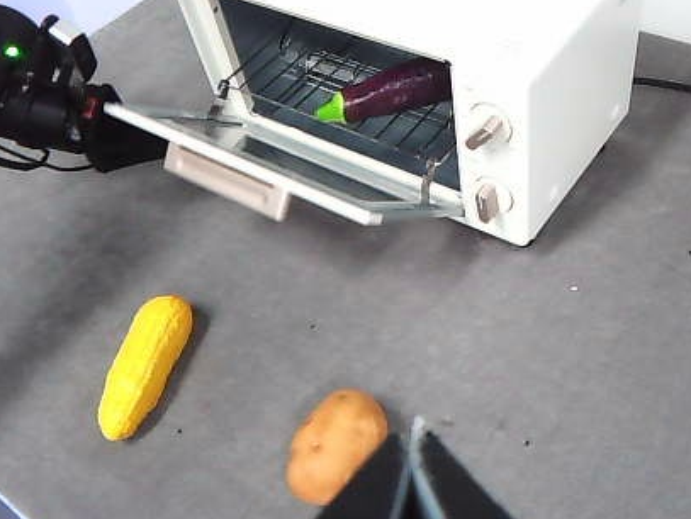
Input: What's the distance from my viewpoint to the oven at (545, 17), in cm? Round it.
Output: 57
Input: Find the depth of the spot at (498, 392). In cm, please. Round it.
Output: 60
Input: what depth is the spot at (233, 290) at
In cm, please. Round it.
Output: 72
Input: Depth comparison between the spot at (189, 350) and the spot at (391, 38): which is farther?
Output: spot at (189, 350)
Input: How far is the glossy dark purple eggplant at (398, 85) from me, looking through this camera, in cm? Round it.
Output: 66
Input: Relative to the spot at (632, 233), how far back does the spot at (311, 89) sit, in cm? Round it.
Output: 13
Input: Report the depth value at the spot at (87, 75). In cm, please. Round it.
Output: 68
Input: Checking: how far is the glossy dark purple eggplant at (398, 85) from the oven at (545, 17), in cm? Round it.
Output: 14
